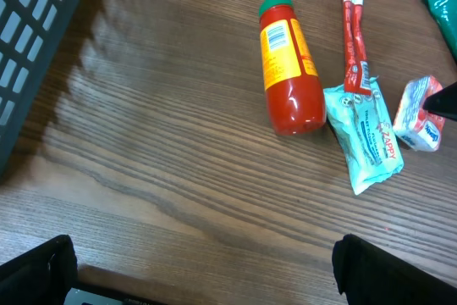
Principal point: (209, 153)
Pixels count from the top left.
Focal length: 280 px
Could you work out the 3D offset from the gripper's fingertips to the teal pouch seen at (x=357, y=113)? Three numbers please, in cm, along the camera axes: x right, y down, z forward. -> 17.1, -8.0, 21.6
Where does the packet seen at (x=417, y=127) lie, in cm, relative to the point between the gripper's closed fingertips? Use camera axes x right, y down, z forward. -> 22.9, -6.2, 20.0
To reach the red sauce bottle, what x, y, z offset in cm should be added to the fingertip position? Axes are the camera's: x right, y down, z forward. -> 9.1, -9.1, 18.8
